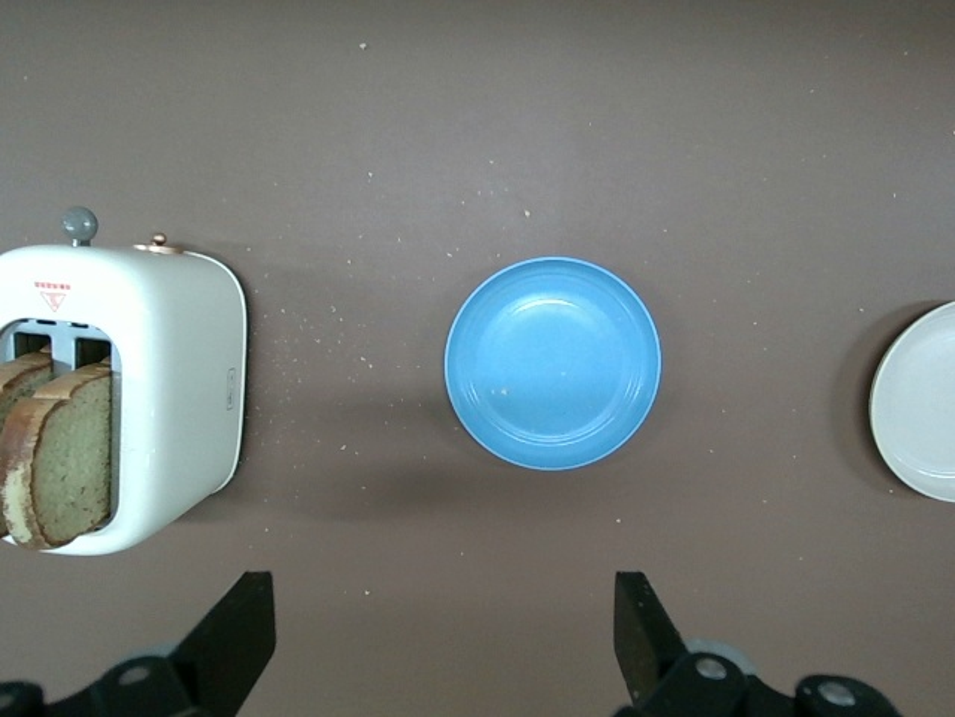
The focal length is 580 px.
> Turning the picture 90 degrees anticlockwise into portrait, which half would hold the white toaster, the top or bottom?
bottom
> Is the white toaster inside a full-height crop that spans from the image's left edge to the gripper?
yes
